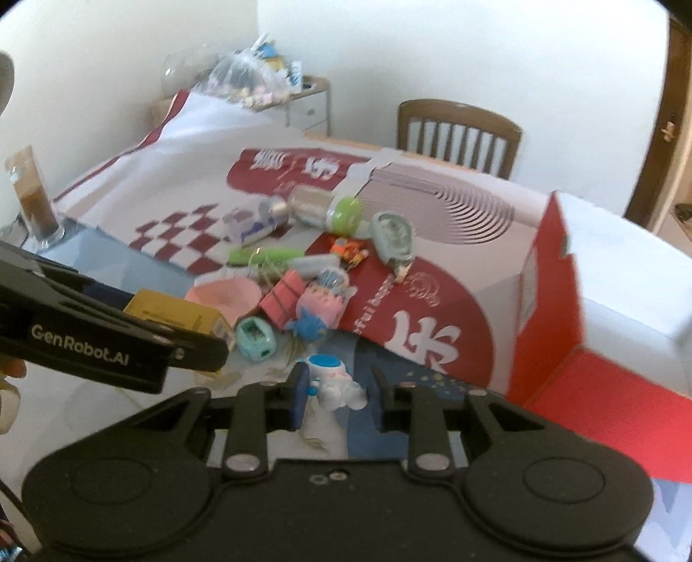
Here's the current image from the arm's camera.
Q1. Would the point at column 241, row 442 be more than 2.6 cm from the camera in this shot? True or false?
A1. True.

Q2. the camera and the point at column 383, row 216 less than 70 cm apart? True or false?
A2. True.

Q3. What's the as-the-crow-flies distance from the point at column 450, row 420 to the point at column 303, row 336, in cm? Reply in plain English.
A3. The distance separating the point at column 450, row 420 and the point at column 303, row 336 is roughly 17.6 cm.

Q4. Which object has the greater depth, the point at column 303, row 336 or the point at column 516, row 171? Reply in plain English.
A4. Depth comparison of the point at column 303, row 336 and the point at column 516, row 171: the farther is the point at column 516, row 171.

